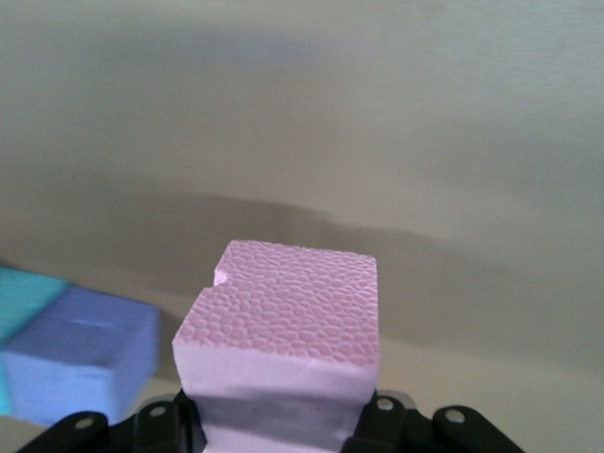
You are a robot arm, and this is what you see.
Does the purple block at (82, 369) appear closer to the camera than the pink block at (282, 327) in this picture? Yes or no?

no

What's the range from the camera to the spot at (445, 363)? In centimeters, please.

Approximately 25.0 centimeters.

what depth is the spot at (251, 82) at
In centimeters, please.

Estimated at 18.6 centimeters.

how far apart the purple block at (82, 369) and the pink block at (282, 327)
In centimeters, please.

It's about 15.3 centimeters.

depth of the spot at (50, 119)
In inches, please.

About 8.1 inches from the camera.

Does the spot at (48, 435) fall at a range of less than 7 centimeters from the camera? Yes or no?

no

